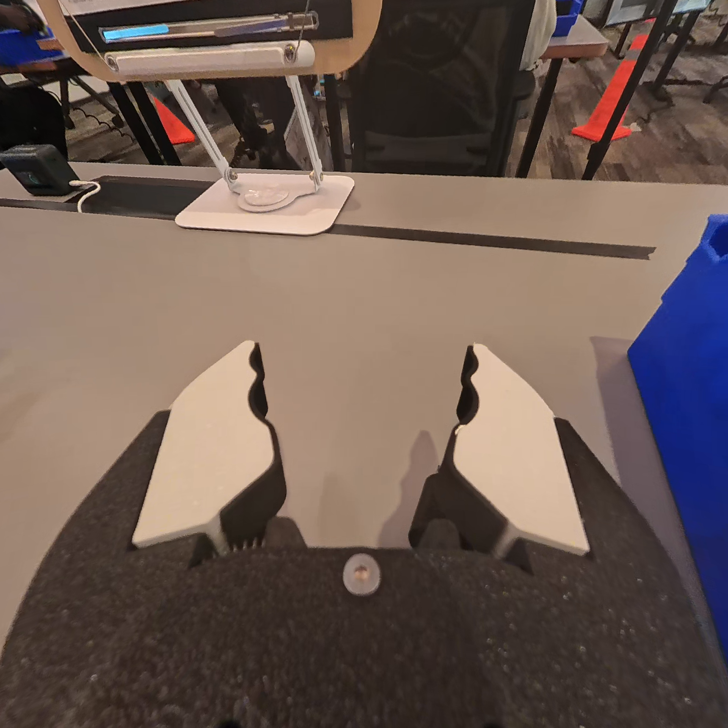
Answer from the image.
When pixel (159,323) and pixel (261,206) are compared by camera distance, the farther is pixel (261,206).
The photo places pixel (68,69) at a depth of 62 inches.
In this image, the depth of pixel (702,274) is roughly 7 inches.
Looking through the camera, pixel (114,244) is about 16 inches away.
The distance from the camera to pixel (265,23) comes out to 11 inches.
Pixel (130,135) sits 131 inches from the camera.
